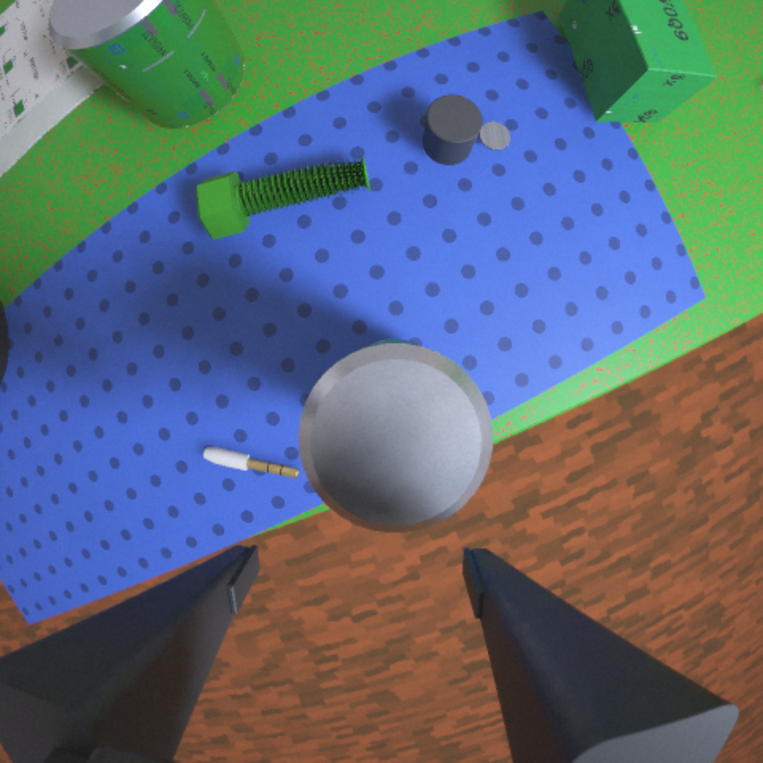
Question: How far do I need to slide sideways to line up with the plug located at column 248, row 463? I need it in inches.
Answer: left: 2.7

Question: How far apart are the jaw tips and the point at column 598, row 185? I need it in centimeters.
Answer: 24.1

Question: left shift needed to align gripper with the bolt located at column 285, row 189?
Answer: Yes.

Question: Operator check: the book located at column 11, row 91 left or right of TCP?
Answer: left

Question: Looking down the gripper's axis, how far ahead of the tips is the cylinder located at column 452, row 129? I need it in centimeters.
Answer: 8.9

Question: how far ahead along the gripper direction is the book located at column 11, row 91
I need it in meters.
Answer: 0.095

